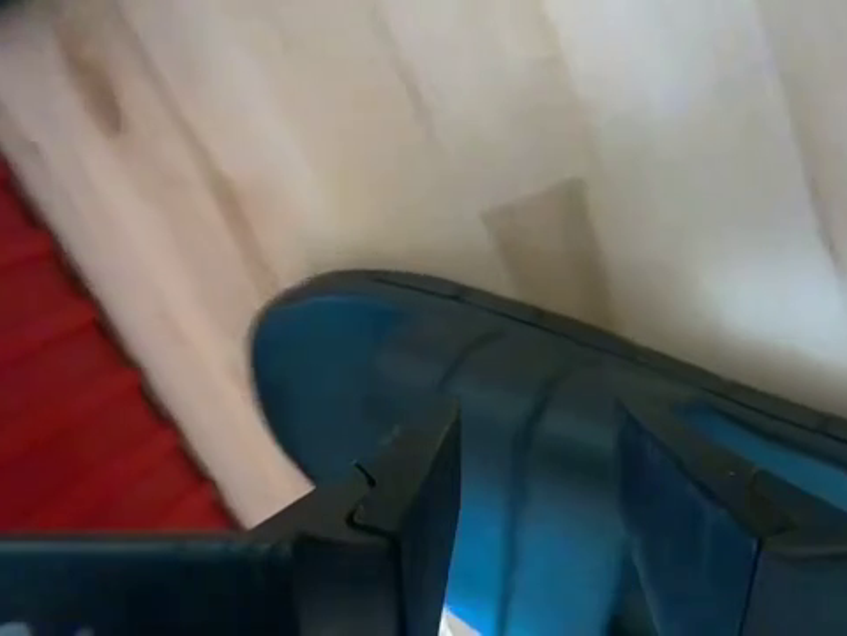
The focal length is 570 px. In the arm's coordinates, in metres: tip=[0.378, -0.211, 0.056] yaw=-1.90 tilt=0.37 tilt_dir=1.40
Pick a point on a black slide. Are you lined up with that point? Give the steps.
Black slide: at (500, 380)
Where the gripper would land: (608, 312)
Gap right in the picture ~ -0.022 m
Gap up in the picture ~ -0.011 m
Picture right, in the arm's axes = (cos(yaw), sin(yaw)) = (cos(-1.90), sin(-1.90)) = (-0.323, -0.946)
Picture up, in the arm's axes = (-sin(yaw), cos(yaw)) = (0.946, -0.323)
Move = gap right * picture right + gap up * picture up = -0.022 * (-0.323, -0.946) + (-0.011) * (0.946, -0.323) = (-0.003, 0.024) m
New position = tip + move = (0.378, -0.211) + (-0.003, 0.024) = (0.375, -0.187) m
Length of the move = sqrt((-0.003)**2 + 0.024**2) = 0.024 m
Lined up (within 0.02 m)? 0.024 >= 0.02, so no
